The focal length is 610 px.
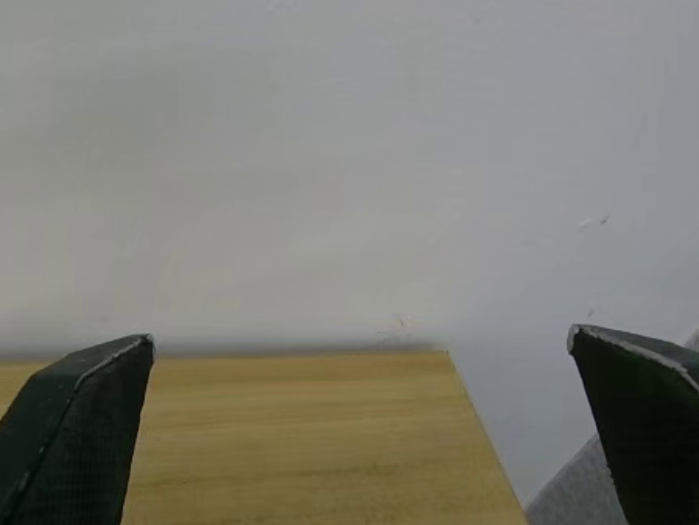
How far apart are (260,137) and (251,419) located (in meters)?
0.11

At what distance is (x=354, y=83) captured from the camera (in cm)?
20.7

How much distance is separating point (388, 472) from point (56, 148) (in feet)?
0.55

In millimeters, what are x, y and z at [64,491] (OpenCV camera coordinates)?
(-32, 26, 65)

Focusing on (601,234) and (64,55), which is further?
(601,234)

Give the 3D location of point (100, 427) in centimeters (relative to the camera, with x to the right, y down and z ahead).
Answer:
(-3.2, 2.1, 7.5)

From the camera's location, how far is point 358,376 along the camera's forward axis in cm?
27.6

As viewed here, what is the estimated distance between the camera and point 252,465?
219 mm

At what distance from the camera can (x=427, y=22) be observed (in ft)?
0.66

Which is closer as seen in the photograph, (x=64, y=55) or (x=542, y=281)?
(x=64, y=55)

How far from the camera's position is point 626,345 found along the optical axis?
89 mm

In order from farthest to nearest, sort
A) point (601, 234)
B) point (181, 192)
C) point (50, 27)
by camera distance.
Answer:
point (601, 234) → point (181, 192) → point (50, 27)

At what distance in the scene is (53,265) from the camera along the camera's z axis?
221mm

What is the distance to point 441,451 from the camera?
25.3 cm

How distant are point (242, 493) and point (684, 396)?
168 millimetres

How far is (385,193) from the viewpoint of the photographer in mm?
244

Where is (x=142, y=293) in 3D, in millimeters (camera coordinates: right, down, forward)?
(-84, 13, 242)

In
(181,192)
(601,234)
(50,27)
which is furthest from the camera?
(601,234)

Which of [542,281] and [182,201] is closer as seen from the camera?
[182,201]

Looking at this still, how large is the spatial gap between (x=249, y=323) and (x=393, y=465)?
0.289 feet

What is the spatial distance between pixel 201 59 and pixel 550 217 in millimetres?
172

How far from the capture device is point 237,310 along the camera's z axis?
265 millimetres

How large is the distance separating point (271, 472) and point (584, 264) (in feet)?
0.62
